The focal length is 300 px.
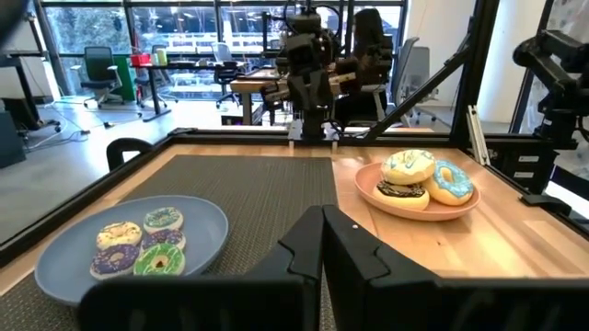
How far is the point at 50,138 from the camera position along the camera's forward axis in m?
3.301

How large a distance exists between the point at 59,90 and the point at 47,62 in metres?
0.377

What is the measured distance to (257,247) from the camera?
363 mm

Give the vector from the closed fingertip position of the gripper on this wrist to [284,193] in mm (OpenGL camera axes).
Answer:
(-30, -21, -386)

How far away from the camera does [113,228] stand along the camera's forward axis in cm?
36.3

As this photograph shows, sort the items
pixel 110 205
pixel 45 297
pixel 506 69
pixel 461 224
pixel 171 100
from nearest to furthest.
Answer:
pixel 45 297 → pixel 461 224 → pixel 110 205 → pixel 506 69 → pixel 171 100

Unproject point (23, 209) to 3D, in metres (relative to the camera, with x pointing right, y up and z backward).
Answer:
(-1.870, -0.271, -2.017)

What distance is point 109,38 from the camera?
3.964m

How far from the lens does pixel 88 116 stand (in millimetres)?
4000

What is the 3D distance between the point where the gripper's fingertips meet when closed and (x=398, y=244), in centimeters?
29.8

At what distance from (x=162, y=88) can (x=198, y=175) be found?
3.982 metres

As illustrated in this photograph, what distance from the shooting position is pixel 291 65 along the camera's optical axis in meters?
0.526

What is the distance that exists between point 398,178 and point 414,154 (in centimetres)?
4.9

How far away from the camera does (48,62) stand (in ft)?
13.036

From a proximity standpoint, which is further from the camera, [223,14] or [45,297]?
[223,14]

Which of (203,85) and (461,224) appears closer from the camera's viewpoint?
(461,224)

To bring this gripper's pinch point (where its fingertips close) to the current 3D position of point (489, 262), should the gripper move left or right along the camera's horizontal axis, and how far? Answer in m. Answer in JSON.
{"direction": "right", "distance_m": 0.212}

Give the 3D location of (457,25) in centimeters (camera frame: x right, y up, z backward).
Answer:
(201.2, 180.8, -369.5)

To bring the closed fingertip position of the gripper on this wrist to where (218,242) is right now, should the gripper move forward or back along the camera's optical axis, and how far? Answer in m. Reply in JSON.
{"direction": "forward", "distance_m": 0.231}

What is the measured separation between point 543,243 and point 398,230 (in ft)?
0.591

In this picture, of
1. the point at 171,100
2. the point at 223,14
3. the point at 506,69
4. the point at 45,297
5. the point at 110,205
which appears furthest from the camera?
the point at 171,100

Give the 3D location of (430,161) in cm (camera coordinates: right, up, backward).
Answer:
(20.2, 1.2, -45.0)

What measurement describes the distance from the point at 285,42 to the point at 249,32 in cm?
364.2

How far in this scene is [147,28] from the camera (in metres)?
3.826

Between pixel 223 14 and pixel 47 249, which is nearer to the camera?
pixel 47 249

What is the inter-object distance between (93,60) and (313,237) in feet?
15.984

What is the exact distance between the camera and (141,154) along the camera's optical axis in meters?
0.629
